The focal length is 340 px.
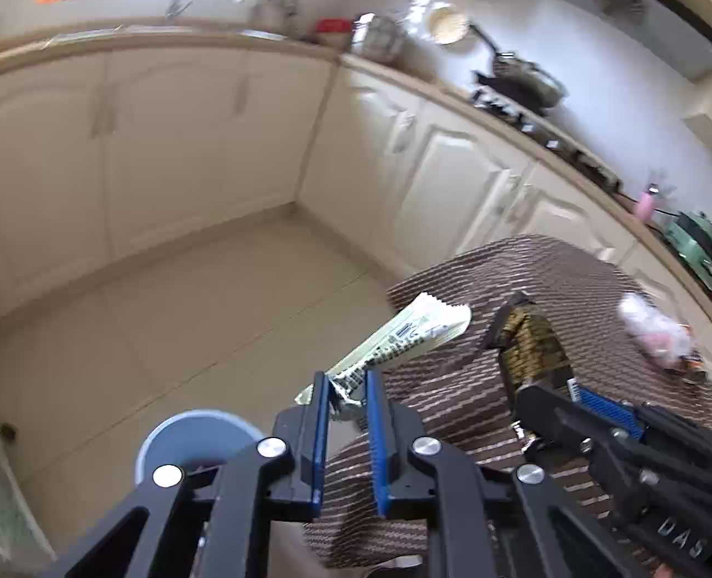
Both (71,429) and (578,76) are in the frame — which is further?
(578,76)

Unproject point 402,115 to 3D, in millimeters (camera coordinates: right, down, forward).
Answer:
(165, -597, 1061)

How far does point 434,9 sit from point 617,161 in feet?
3.651

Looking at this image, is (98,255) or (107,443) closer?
(107,443)

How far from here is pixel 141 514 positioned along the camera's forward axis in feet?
0.162

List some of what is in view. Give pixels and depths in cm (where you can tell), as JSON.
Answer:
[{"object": "brown dotted cloth", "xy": [590, 314], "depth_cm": 31.2}, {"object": "pale blue bin", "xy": [193, 443], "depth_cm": 56.4}, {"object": "pale green wrapper", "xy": [402, 339], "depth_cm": 12.3}, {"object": "white plastic bag", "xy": [653, 330]}]

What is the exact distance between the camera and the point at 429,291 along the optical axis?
1.765ft

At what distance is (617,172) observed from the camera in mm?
1081

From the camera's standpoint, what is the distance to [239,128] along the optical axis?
991 millimetres

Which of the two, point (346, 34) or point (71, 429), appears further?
point (346, 34)

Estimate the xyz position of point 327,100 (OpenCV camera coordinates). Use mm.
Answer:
(-106, -752, 1202)

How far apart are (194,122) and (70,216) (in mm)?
456

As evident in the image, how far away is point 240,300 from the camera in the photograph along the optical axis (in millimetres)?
1091

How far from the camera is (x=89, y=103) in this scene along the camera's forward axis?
0.535 metres

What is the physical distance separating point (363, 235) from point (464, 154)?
0.534m

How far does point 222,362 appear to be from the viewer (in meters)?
0.898

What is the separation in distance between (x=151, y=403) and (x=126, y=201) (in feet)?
1.910

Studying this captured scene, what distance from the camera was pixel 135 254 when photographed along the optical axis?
3.150ft
